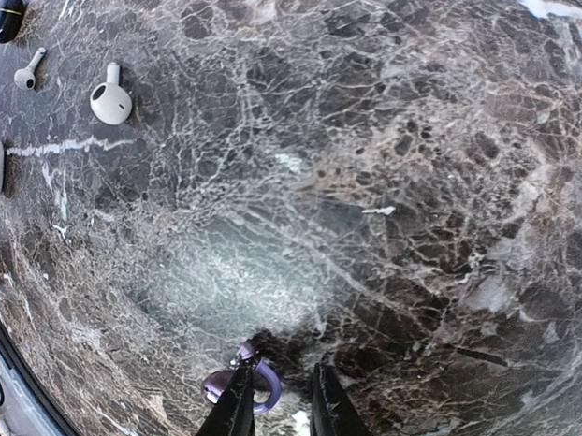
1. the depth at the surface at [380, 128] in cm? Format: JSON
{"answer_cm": 8.2}
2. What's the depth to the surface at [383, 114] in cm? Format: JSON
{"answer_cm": 8.1}
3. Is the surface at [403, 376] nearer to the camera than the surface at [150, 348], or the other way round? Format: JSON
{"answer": "surface at [403, 376]"}
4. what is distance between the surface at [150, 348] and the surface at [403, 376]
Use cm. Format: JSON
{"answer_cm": 10.6}
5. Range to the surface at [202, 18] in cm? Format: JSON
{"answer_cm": 10.0}
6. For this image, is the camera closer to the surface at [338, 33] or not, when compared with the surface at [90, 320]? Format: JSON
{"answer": true}
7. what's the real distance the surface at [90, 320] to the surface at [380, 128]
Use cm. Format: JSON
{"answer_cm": 16.8}
